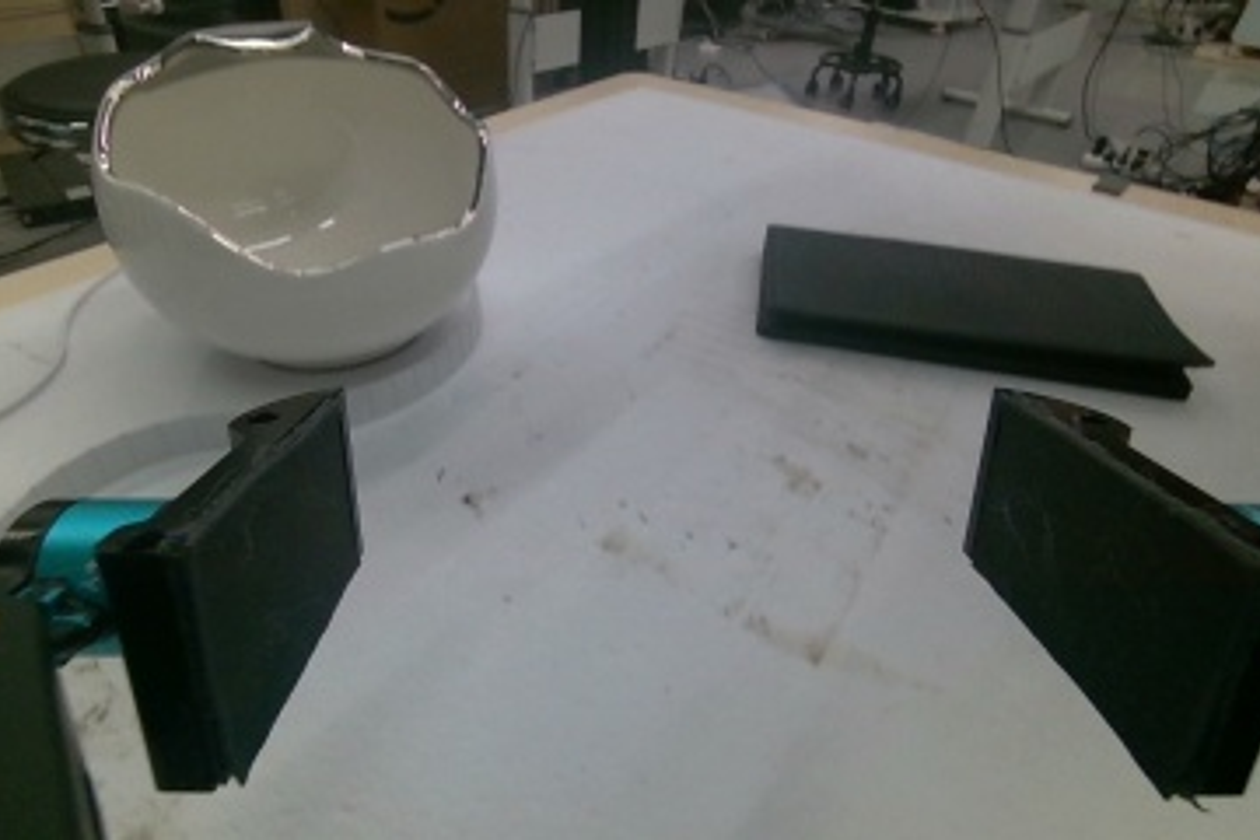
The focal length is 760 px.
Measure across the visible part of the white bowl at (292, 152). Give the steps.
Real size ≈ 12.5 cm
Edges: (96, 196), (491, 196)
Apparent size = 491 - 96 = 395 px
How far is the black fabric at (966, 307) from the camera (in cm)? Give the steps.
Real size ≈ 18.8 cm
Edges: (763, 277), (1189, 341)
Apparent size = sqrt((1189 - 763)^2 + (341 - 277)^2) = 431 px
Distance = focal length * real size / apparent size = 760 * 18.8 / 431 = 33.2 cm
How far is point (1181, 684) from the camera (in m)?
0.07
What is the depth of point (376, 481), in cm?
26.2
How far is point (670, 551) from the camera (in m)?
0.24
